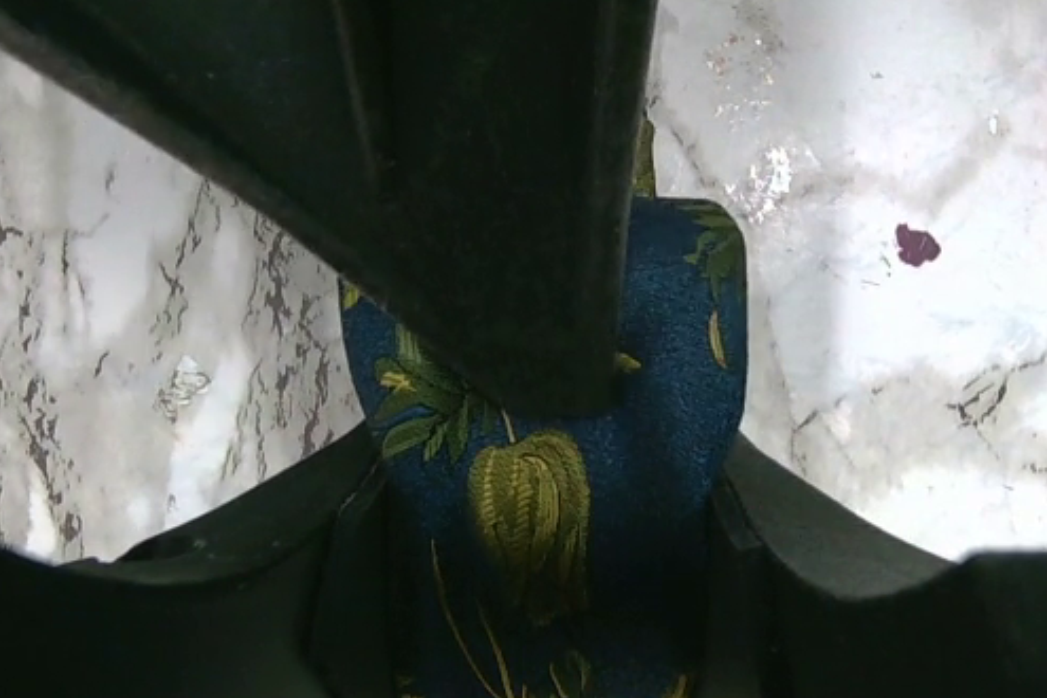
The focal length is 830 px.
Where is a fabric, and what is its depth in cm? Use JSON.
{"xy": [548, 538], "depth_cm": 10.0}
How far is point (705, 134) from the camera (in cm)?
16.0
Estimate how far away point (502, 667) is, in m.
0.10
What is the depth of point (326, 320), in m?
0.15
